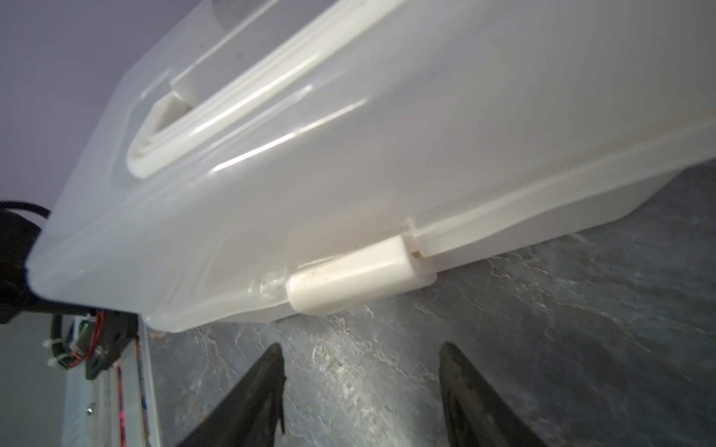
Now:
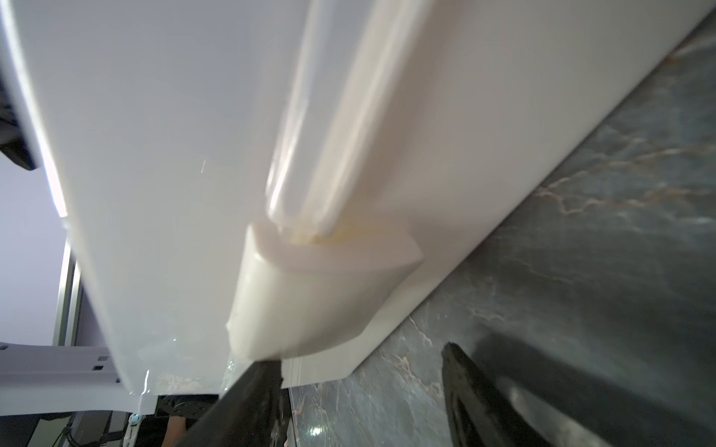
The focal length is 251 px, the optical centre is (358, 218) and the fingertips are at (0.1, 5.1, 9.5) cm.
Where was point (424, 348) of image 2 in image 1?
[365, 316]
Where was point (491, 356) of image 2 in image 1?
[419, 335]
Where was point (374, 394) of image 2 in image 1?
[296, 338]
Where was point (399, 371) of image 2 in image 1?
[333, 327]
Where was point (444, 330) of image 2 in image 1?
[388, 309]
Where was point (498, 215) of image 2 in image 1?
[466, 260]
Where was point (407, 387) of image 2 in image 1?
[337, 339]
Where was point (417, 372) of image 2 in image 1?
[352, 330]
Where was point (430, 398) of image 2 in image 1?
[359, 350]
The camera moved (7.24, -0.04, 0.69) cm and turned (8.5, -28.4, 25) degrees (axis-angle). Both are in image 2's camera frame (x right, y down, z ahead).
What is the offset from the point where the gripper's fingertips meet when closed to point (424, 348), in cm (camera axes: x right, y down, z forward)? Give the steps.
Same point in image 1: (365, 316)
Lens distortion: small
Without the rotation = (365, 316) rotated by (-8.5, 28.4, -25) degrees = (573, 340)
Parallax in x = 573 − 424 = 149 px
Pixels from centre = 573 − 358 = 215 px
Depth = (focal length × move right − pixels from centre × move ahead) / parallax = (251 × 7.24 − 215 × 0.69) / 149 = (1817.24 − 148.35) / 149 = 1668.89 / 149 = 11.2 cm
Right of the camera ≈ 2.9 cm
Down from the camera ≈ 5.4 cm
From the fingertips = (right, down, depth) − fingertips = (2.9, 5.4, 11.2) − (0.1, 5.1, 9.5) = (2.8, 0.3, 1.7) cm
Between the fingers? maybe
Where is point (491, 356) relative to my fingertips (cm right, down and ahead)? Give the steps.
Same point in image 1: (419, 335)
Lens distortion: small
Without the rotation = (419, 335) rotated by (-8.5, 28.4, -25) degrees = (685, 350)
Parallax in x = 685 − 491 = 194 px
Pixels from centre = 685 − 358 = 327 px
Depth = (focal length × move right − pixels from centre × move ahead) / parallax = (251 × 7.24 − 327 × 0.69) / 194 = (1817.24 − 225.63) / 194 = 1591.61 / 194 = 8.2 cm
Right of the camera ≈ 4.4 cm
Down from the camera ≈ 4.2 cm
From the fingertips = (right, down, depth) − fingertips = (4.4, 4.2, 8.2) − (0.1, 5.1, 9.5) = (4.3, -0.9, -1.3) cm
Between the fingers? maybe
